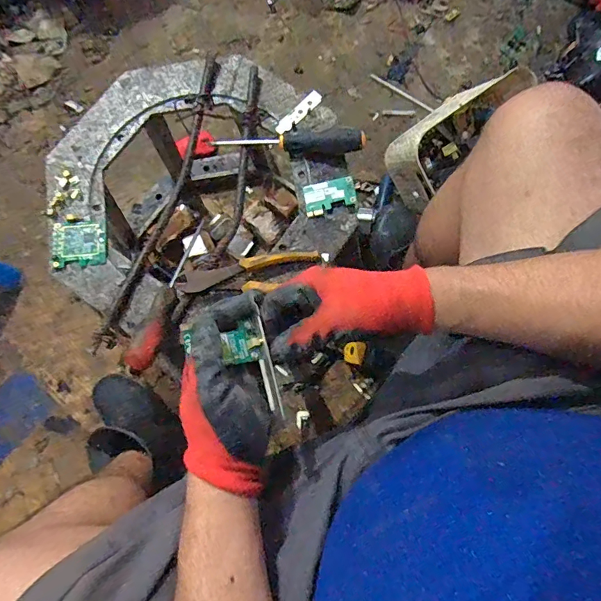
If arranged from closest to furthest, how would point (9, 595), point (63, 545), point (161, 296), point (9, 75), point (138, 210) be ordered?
point (9, 595) < point (63, 545) < point (161, 296) < point (138, 210) < point (9, 75)

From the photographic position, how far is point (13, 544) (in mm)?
375

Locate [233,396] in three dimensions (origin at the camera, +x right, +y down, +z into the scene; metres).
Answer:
(-0.053, 0.076, 0.343)

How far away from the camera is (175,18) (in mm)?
1032

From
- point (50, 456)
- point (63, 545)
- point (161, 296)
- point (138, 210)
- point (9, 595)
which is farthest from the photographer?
point (138, 210)

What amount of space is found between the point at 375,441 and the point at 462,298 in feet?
0.492

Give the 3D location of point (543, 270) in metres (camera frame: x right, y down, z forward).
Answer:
(0.193, -0.024, 0.344)

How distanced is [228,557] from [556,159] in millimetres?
426

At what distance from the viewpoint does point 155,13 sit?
3.420ft

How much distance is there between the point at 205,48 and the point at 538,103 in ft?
2.853

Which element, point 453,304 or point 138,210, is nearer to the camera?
point 453,304

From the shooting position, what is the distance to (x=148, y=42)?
1.021 metres

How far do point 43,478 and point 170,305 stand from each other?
543 millimetres

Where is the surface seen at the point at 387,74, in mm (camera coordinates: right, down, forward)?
(202, -522, 1001)

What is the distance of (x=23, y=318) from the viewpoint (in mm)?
895

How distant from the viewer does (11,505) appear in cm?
79.0

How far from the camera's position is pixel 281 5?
40.64 inches

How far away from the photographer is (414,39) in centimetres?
100.1

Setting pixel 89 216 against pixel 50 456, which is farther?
pixel 50 456

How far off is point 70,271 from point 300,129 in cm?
35.0

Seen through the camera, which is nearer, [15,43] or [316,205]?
[316,205]

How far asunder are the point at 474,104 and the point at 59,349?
0.937 meters

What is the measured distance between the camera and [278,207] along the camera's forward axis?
0.866 m
